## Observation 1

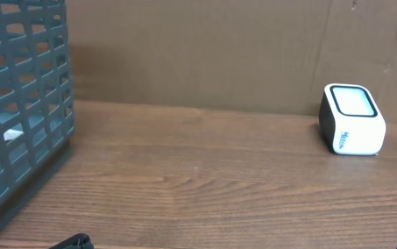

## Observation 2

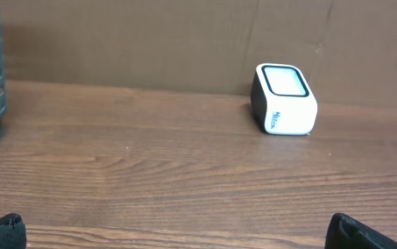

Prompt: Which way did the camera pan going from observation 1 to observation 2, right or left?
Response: Right

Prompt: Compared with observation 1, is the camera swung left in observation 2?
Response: No

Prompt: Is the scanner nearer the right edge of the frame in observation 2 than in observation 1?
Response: No

